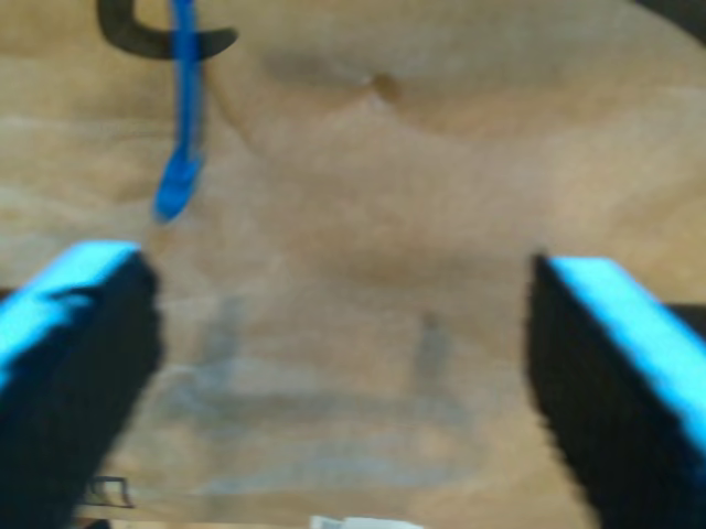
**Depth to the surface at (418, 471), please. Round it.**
0.36 m

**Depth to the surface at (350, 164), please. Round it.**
0.29 m

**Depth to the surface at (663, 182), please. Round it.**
0.29 m

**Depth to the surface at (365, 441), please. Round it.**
0.35 m

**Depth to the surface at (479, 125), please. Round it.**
0.28 m

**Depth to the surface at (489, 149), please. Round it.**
0.29 m

